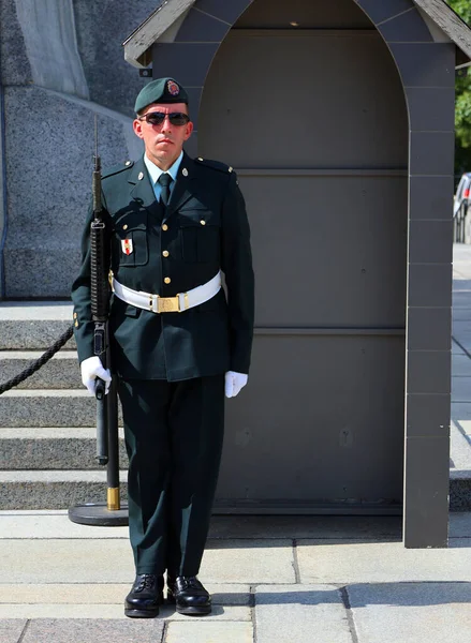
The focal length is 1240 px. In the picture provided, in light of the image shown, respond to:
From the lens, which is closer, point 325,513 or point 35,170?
point 325,513

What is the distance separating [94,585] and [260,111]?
223 centimetres

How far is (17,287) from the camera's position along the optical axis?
26.7 ft

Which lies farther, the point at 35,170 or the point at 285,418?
the point at 35,170

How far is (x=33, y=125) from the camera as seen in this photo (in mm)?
8141

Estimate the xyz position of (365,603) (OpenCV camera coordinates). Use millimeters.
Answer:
(498, 1084, 4766)

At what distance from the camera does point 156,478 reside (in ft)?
15.4

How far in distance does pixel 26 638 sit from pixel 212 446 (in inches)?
37.9

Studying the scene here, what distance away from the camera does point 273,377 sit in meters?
5.84

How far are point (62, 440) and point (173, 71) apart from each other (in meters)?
2.05

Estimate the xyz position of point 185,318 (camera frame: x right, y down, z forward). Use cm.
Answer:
(-19, -1, 456)

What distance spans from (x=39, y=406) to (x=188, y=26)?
228 centimetres

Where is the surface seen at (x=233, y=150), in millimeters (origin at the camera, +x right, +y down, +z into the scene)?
(-10, -784, 5691)

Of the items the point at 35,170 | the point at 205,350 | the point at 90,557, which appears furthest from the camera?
the point at 35,170

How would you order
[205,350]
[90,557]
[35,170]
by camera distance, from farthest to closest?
[35,170], [90,557], [205,350]

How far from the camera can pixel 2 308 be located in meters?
7.67

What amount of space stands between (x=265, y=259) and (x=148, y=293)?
50.9 inches

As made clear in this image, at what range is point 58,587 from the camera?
4.98 metres

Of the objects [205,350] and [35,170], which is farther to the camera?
[35,170]

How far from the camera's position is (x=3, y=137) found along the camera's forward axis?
320 inches

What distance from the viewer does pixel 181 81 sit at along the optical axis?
5.25 metres

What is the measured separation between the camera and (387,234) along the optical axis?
5.75 metres

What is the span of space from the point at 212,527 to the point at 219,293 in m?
1.57
